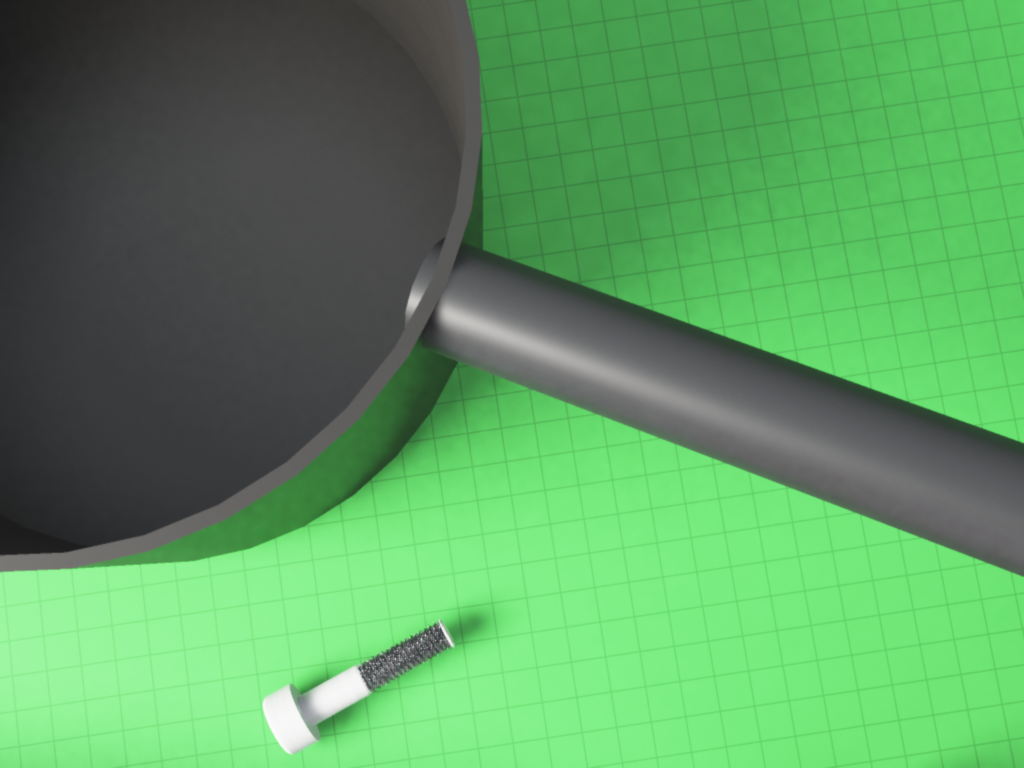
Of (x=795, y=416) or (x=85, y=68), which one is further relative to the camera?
(x=85, y=68)

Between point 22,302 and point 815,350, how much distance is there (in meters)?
0.200

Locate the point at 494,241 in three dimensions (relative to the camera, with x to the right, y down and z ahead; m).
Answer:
(-0.004, -0.036, 0.348)

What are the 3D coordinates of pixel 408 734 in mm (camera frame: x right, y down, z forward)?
(-25, 85, 330)

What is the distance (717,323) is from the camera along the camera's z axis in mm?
344

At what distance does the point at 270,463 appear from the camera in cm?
33.6

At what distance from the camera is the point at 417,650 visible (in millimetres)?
323

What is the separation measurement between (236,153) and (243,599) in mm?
113

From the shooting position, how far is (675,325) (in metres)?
0.244

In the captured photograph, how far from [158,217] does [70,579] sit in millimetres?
93

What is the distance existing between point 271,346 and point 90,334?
0.046m

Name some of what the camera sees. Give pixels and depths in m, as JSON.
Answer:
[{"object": "bolt", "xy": [347, 688], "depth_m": 0.321}]

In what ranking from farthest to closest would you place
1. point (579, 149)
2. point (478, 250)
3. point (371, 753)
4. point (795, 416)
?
1. point (579, 149)
2. point (371, 753)
3. point (478, 250)
4. point (795, 416)

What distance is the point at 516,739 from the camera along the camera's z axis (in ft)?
1.083

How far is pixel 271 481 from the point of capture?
24.4 centimetres

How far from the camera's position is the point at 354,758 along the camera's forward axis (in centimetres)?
33.0

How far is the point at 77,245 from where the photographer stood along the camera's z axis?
1.129 ft

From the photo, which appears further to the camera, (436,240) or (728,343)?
(436,240)
